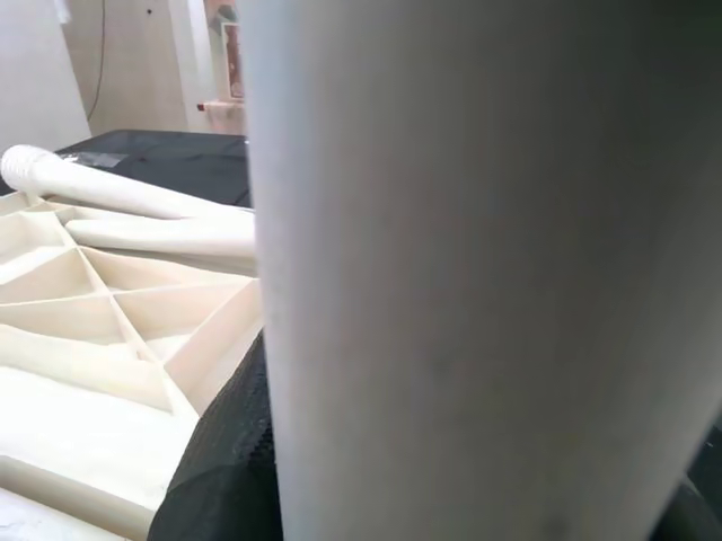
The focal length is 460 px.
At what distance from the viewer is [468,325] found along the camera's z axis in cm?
5.2

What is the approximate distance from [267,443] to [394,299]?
2.8 centimetres

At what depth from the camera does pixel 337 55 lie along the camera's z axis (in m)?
0.046

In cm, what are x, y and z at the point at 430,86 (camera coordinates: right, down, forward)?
(0.7, -1.7, 4.4)

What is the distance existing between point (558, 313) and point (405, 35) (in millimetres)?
32

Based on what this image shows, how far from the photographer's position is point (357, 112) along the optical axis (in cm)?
4.7

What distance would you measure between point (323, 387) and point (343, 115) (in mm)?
33

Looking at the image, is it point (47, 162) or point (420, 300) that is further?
point (47, 162)

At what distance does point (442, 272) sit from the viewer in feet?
0.163

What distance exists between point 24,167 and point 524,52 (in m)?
0.488

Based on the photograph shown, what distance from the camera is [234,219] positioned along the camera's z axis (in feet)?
1.106

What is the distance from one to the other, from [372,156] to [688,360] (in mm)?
42

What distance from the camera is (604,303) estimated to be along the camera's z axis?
48 mm

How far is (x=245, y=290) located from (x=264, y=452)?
0.223m

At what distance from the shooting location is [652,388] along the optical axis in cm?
5.3

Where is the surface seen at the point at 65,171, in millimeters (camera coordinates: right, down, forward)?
(-250, -79, 390)

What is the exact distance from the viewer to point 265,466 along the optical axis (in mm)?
61

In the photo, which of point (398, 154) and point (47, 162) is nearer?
point (398, 154)

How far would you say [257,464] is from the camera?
61 millimetres

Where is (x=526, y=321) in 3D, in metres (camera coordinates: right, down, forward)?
(0.018, 0.006, 0.050)
